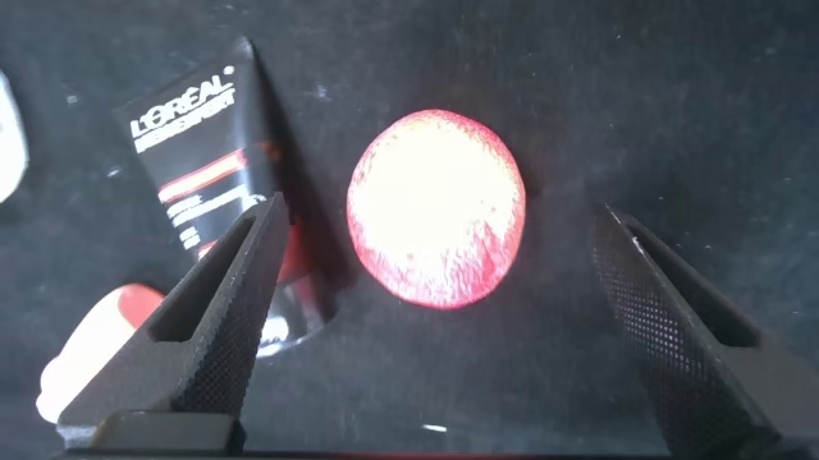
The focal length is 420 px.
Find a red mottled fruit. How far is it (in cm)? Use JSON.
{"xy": [437, 196], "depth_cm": 12.9}
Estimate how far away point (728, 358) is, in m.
0.075
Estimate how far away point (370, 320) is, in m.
0.227
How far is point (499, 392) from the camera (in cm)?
23.9
